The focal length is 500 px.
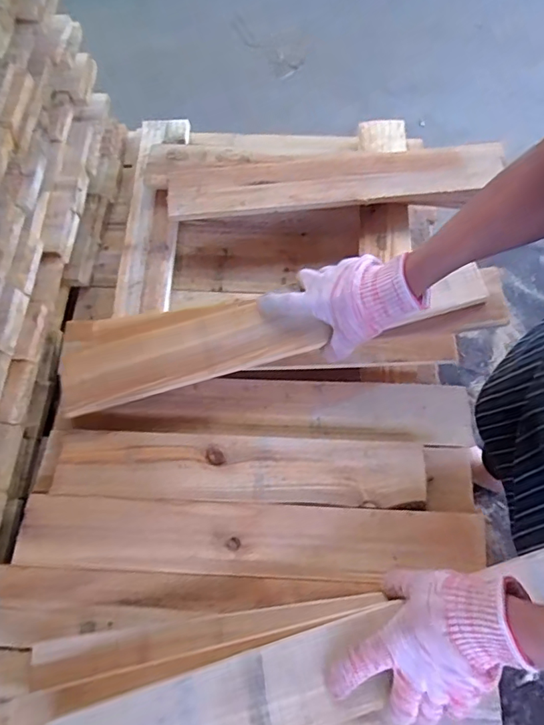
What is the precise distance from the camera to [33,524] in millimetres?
586

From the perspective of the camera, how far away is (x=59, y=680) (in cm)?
52.0

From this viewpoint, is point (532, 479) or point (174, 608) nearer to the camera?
point (174, 608)

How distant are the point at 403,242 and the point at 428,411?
0.806 ft

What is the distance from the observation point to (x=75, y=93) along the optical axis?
67.2 cm

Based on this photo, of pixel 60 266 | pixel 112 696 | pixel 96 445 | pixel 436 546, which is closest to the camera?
pixel 112 696

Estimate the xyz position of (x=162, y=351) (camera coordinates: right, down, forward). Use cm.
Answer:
(-12.7, -1.6, 60.1)

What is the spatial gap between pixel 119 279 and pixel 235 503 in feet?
1.152

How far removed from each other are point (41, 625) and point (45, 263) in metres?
0.405

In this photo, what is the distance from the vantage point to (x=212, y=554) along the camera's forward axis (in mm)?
563

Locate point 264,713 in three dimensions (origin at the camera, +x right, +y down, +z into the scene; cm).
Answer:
(-0.4, 30.5, 47.7)

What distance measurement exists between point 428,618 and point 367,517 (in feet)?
0.429

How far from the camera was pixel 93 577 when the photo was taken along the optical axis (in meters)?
0.565

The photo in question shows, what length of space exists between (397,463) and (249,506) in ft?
0.565

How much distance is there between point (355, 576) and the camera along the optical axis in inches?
21.37

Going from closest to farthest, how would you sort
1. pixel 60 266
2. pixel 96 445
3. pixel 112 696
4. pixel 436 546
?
1. pixel 112 696
2. pixel 436 546
3. pixel 96 445
4. pixel 60 266

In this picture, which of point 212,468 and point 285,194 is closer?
point 212,468

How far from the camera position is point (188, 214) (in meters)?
0.688

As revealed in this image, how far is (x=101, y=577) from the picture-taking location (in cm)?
56.5

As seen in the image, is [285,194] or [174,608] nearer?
[174,608]

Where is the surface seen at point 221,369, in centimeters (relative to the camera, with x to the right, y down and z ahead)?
(-5.7, 0.5, 58.7)

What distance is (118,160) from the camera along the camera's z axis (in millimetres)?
781

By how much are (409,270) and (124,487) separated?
1.287 ft
